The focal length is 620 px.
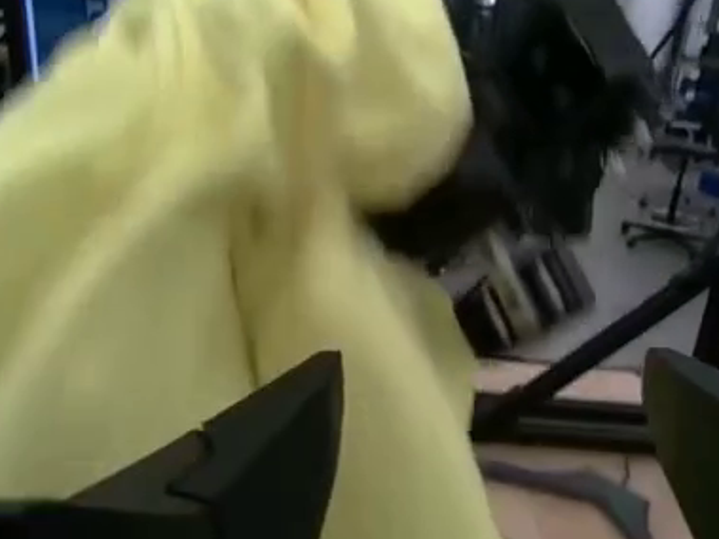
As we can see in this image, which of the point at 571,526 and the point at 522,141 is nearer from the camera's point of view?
the point at 522,141

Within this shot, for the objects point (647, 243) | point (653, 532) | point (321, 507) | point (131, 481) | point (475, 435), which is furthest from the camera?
point (647, 243)

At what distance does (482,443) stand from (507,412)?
0.136 feet

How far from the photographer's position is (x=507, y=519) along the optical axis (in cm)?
54.3

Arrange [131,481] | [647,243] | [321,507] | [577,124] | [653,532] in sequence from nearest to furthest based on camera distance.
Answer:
1. [131,481]
2. [321,507]
3. [577,124]
4. [653,532]
5. [647,243]

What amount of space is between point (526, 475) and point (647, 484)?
12.5 centimetres

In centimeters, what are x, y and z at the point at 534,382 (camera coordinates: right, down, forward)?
(18.3, 11.8, 62.8)

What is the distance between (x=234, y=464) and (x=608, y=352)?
0.595 metres

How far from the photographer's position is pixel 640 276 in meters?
3.507

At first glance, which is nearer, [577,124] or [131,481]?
[131,481]

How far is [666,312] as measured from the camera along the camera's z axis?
58.3cm

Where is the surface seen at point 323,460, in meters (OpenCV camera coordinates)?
(-0.005, 0.028, 0.092)

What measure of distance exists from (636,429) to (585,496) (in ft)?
0.413

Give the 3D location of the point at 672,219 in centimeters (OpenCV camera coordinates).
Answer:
(230.8, -37.1, 428.0)

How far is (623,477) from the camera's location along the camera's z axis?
597 millimetres

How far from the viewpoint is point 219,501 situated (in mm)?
63

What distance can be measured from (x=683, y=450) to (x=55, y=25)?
3.245ft

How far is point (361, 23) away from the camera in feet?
0.628

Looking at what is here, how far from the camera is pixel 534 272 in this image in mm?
232

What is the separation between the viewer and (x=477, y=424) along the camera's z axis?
63.8 centimetres

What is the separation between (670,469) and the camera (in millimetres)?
92

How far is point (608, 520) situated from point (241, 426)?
1.856 ft

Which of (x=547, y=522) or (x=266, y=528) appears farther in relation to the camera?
(x=547, y=522)
